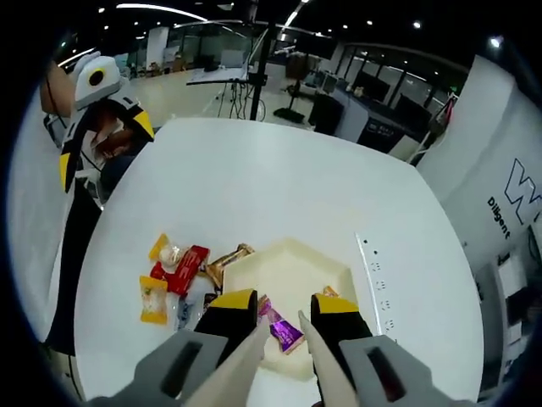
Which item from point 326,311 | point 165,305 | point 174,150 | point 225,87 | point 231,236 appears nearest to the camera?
point 326,311

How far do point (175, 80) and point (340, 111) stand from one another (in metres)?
3.892

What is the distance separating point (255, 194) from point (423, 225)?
0.545 metres

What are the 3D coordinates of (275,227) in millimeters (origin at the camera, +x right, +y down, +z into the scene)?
(-12, 30, 330)

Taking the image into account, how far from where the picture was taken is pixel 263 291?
24.7 cm

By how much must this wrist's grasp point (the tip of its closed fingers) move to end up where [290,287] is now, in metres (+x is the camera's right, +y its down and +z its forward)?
(0.003, 0.062, 0.131)

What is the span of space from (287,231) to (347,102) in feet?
8.045

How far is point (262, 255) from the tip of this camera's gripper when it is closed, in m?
0.139

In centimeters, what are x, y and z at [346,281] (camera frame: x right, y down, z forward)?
(10.6, 11.5, 26.3)

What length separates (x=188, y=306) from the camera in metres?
0.196

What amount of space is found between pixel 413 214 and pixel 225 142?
0.635 meters

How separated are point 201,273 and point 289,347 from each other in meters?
0.165

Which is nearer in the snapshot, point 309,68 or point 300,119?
point 300,119

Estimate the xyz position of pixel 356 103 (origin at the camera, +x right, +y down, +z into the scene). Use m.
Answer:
(0.948, -1.361, 1.825)

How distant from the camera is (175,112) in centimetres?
211.3

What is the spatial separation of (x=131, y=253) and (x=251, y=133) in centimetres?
47.8

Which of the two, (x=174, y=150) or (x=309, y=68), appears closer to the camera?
(x=174, y=150)

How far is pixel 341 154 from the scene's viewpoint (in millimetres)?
582

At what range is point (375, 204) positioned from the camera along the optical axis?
0.449 meters

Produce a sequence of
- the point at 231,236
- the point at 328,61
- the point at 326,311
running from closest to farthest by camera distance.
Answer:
the point at 326,311 → the point at 231,236 → the point at 328,61

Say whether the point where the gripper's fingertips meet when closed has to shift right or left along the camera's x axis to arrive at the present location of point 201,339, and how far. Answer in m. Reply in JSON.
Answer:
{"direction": "left", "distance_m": 0.043}

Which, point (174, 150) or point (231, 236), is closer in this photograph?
point (231, 236)

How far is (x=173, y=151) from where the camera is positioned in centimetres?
40.5

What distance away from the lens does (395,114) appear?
81.97 inches

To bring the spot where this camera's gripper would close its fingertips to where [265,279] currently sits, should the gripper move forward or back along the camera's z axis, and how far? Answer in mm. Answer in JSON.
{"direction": "forward", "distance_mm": 132}

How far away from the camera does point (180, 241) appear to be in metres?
0.267

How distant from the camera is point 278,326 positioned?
7.97 inches
